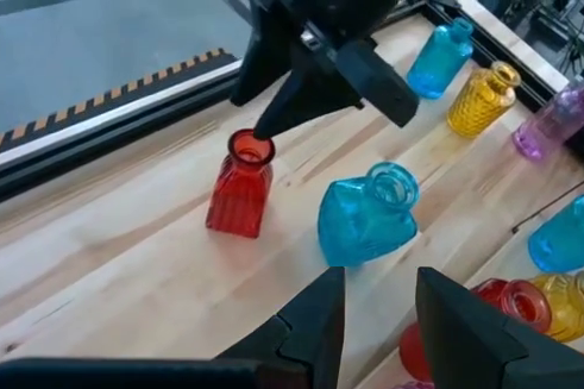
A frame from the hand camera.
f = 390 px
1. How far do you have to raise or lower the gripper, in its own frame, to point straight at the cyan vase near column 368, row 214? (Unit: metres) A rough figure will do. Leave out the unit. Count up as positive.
-0.05
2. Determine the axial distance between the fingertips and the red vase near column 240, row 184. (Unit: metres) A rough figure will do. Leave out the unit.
0.21
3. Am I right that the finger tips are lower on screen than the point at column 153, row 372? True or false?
false
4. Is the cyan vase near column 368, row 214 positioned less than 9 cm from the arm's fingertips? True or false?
false
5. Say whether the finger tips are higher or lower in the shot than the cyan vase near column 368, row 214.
lower
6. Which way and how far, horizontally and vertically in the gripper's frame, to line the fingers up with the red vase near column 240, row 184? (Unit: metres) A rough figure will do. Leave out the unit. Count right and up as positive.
[-0.10, -0.03]
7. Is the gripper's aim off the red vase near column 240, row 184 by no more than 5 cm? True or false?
false
